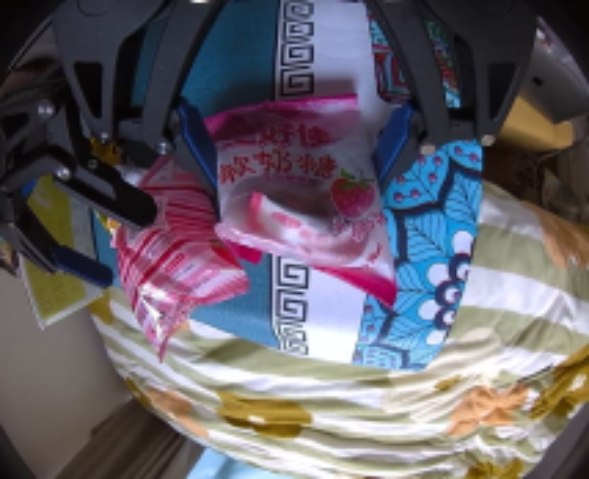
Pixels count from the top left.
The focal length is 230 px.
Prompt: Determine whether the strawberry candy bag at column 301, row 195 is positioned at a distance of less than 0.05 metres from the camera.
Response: no

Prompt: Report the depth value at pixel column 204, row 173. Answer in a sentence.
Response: The z-distance from the camera to pixel column 204, row 173 is 0.087 metres.

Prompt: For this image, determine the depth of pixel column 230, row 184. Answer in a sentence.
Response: Pixel column 230, row 184 appears at a camera distance of 0.091 metres.

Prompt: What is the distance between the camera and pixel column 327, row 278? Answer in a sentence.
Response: In camera coordinates, pixel column 327, row 278 has a depth of 0.142 metres.

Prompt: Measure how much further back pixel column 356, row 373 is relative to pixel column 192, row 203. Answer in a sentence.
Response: The depth offset of pixel column 356, row 373 relative to pixel column 192, row 203 is 0.252 metres.

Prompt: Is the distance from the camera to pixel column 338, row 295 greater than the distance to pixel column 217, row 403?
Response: no

